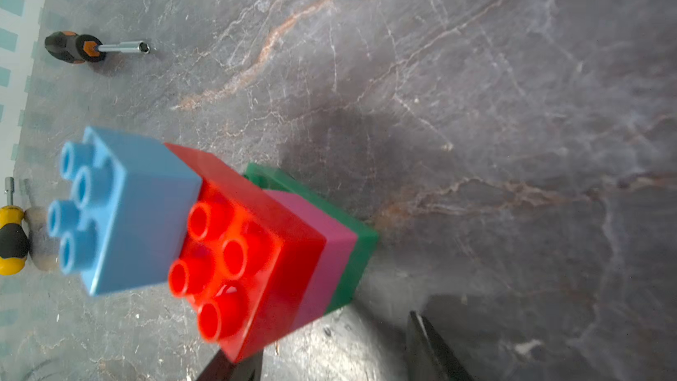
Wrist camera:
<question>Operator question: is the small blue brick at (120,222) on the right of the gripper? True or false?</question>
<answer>false</answer>
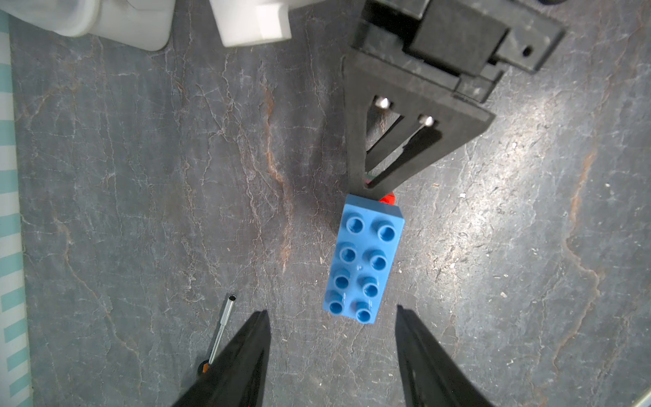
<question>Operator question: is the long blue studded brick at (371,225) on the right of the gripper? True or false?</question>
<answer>true</answer>
